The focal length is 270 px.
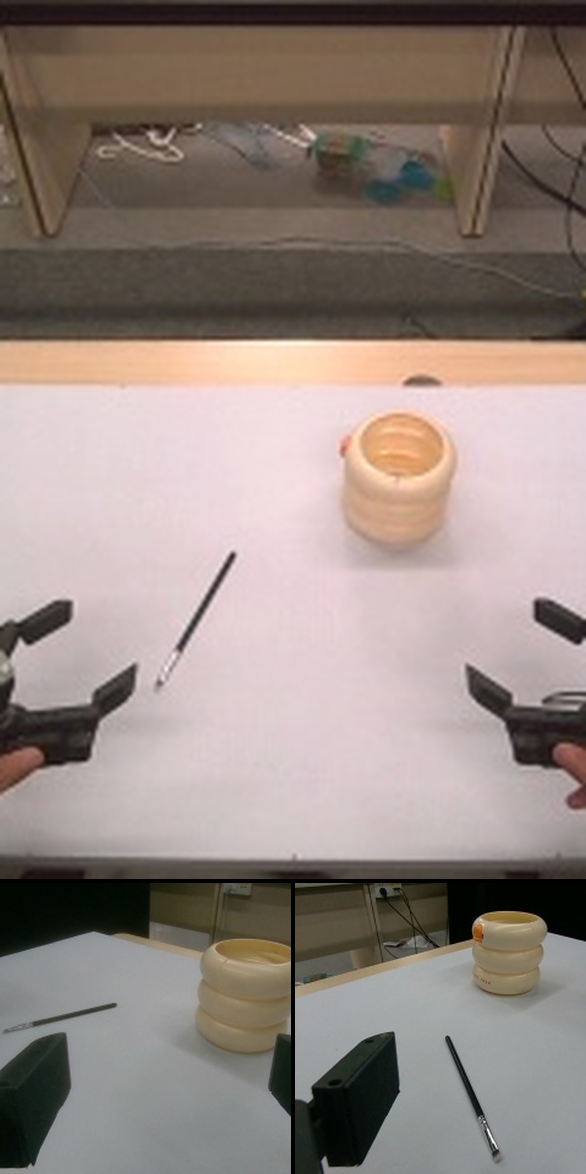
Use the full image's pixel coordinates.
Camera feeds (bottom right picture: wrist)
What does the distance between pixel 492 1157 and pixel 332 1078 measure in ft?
0.489

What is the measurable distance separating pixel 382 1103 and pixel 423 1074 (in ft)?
0.553

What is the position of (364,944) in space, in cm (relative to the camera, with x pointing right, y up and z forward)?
(-43.8, 48.8, 161.2)

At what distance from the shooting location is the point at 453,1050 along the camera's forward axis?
27.6cm

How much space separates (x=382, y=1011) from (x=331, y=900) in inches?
47.30

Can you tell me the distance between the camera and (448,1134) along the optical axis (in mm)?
200

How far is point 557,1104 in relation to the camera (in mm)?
213

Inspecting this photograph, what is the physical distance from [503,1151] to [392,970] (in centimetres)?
36.7

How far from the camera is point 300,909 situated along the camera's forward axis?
122.0 cm

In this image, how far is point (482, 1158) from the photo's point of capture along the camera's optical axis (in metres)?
0.181

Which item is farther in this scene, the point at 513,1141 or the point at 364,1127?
the point at 513,1141

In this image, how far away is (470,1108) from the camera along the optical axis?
0.218m

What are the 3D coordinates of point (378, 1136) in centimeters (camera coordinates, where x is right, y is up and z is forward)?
(-4.5, -8.0, 20.4)

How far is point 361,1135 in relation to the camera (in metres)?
0.075

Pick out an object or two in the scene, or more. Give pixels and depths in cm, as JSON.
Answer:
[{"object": "brush", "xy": [471, 1095], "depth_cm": 22.5}, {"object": "cup", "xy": [509, 953], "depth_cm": 33.6}]

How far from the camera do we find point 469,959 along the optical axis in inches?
19.92

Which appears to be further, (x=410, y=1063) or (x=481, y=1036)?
(x=481, y=1036)

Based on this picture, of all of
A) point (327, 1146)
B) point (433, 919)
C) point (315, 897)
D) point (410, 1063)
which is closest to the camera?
point (327, 1146)
